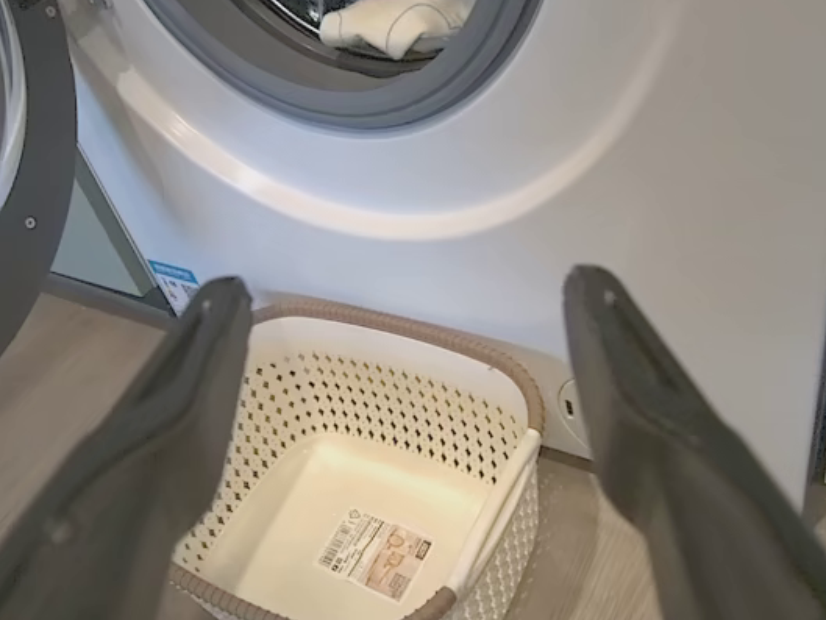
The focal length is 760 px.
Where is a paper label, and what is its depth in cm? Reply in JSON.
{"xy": [373, 555], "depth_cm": 56.2}
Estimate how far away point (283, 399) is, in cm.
63.7
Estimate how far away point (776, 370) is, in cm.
41.4
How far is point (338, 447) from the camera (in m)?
0.646
